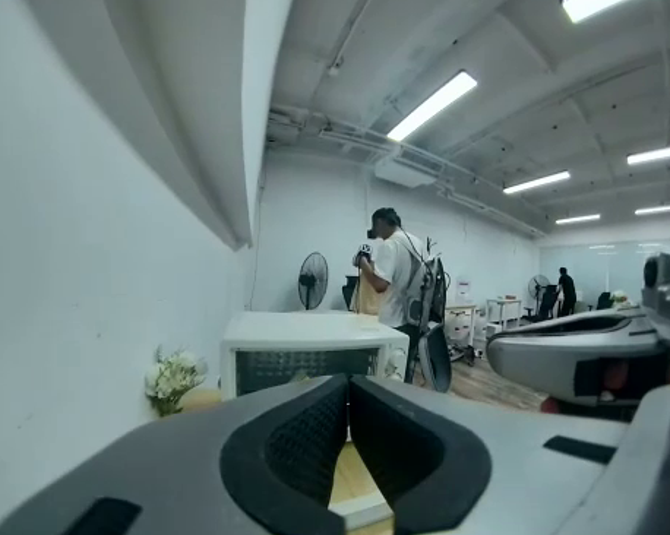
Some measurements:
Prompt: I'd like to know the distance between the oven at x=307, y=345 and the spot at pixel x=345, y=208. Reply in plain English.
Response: Around 10.8 feet, point to point.

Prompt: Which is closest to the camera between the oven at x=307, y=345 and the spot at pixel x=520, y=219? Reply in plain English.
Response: Closer: the oven at x=307, y=345

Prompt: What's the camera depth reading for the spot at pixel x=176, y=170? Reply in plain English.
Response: I'd estimate 1.6 feet.

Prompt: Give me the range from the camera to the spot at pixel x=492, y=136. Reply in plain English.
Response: It's 9.3 feet away.

